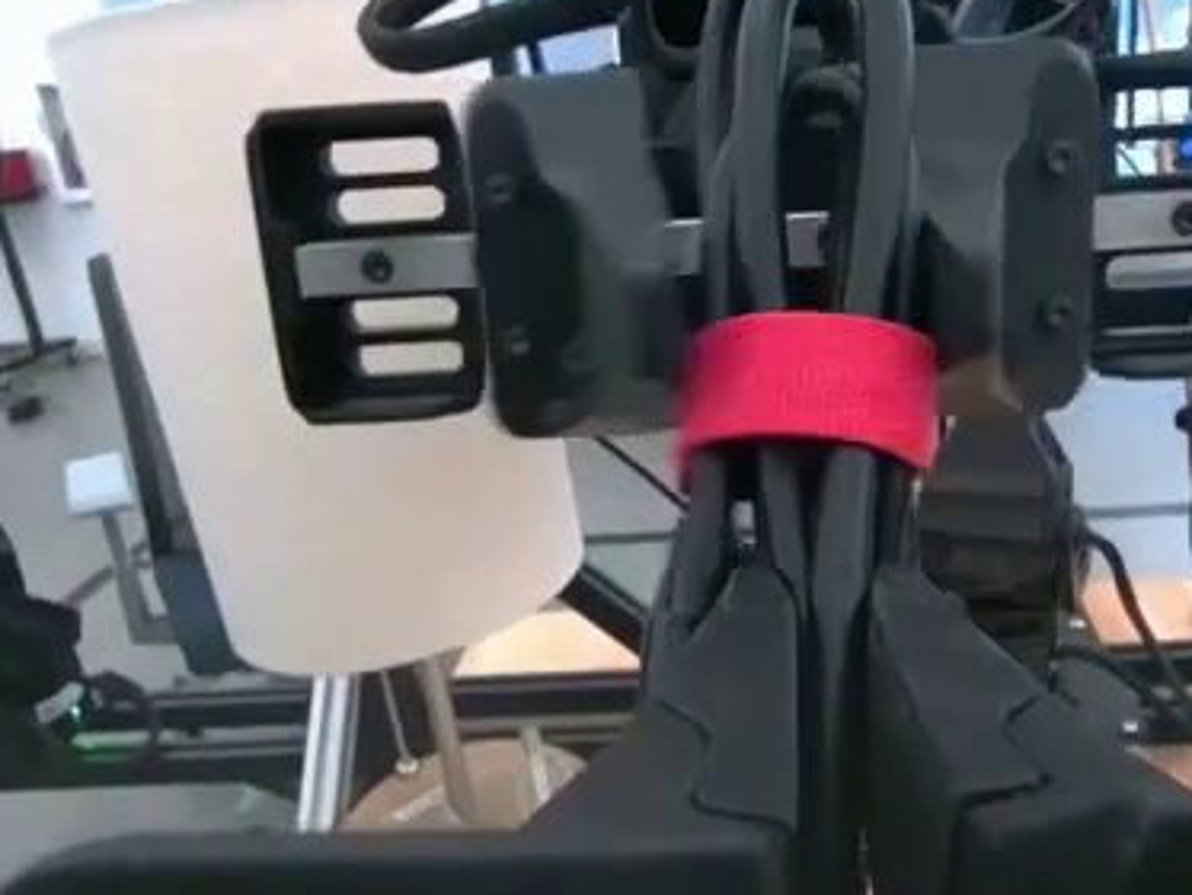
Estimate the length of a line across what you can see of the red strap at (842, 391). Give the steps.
True size: about 2.7 cm
Edge pixels: (685, 400), (937, 386)
Apparent size = sqrt((937 - 685)^2 + (400 - 386)^2) = 252 px
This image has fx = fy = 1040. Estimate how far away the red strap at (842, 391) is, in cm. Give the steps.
Distance from the camera = focal length * true size / apparent size = 1040 * 2.7 / 252 = 11.1 cm
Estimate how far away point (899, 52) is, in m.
0.111
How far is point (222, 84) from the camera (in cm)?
31.9
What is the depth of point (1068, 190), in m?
0.151
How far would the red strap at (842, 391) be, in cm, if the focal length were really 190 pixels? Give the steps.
Distance from the camera = focal length * true size / apparent size = 190 * 2.7 / 252 = 2.0 cm
